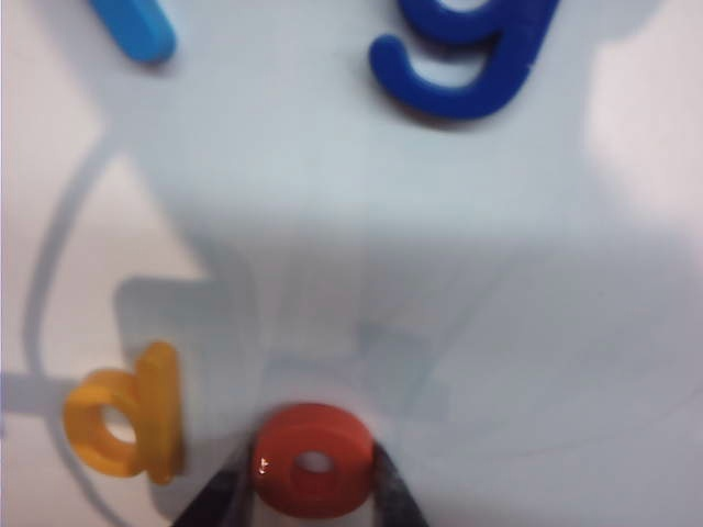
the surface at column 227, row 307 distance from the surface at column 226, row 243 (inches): 0.5
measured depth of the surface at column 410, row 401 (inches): 3.7
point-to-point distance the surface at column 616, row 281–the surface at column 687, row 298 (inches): 0.5
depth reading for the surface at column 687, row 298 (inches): 3.2
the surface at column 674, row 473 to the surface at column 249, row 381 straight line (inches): 3.2
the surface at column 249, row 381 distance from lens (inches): 3.8
